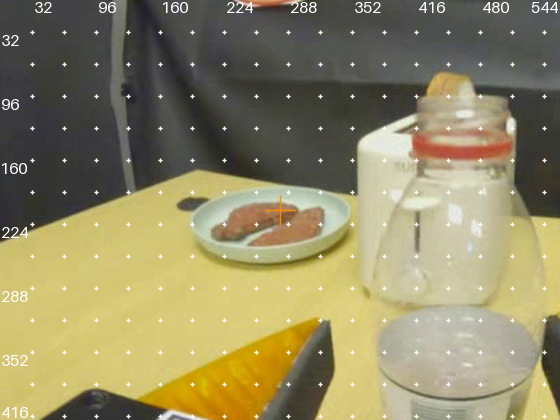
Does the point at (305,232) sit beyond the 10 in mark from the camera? Yes
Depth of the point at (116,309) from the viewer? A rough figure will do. 16 in
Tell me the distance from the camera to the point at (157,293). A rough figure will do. 16 in
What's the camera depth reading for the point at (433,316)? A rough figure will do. 5 in
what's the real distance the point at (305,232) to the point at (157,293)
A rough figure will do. 7 in
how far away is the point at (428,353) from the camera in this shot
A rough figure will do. 5 in
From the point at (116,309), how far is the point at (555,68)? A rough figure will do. 25 in
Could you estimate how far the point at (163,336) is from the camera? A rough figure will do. 14 in
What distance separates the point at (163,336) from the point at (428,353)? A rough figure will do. 11 in
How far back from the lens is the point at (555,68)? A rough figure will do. 20 in
